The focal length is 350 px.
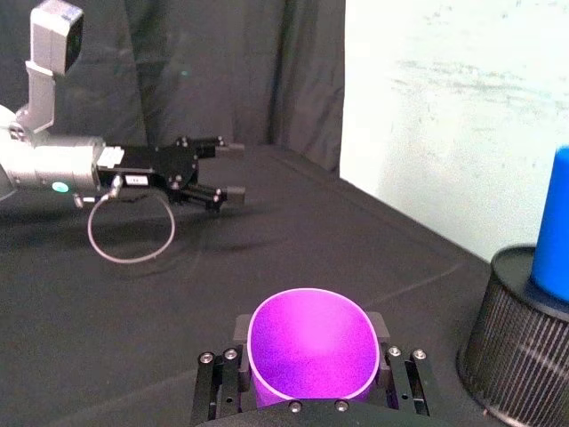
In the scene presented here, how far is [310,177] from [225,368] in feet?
1.82

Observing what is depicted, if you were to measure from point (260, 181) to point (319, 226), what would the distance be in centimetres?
19.4

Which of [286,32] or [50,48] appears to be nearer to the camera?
[50,48]

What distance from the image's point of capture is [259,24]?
0.76m

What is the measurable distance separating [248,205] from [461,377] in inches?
14.63

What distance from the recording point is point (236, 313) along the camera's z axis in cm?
33.2

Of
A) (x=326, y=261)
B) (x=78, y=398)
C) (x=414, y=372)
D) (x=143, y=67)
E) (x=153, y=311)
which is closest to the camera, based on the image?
(x=414, y=372)

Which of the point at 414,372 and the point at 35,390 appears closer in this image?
the point at 414,372

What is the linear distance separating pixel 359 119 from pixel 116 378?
0.94 meters

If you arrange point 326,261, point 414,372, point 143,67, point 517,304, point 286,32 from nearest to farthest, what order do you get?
point 414,372 → point 517,304 → point 326,261 → point 143,67 → point 286,32

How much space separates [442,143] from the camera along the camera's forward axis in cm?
77.7

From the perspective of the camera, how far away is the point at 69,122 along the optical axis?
2.239ft

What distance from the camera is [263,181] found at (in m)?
0.65

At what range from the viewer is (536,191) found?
1.987 ft

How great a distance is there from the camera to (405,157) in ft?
2.93

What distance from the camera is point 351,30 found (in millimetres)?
860

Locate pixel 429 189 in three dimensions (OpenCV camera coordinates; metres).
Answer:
(0.349, -0.058, 0.834)

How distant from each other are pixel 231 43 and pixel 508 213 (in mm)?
660

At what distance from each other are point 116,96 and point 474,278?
70.3 centimetres

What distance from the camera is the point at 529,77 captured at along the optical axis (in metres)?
0.58

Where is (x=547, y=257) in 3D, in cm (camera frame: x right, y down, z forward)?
(15.9, 2.6, 20.9)

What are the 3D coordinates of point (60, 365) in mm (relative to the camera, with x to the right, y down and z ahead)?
(-178, 120, 275)

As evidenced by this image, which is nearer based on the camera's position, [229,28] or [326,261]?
[326,261]
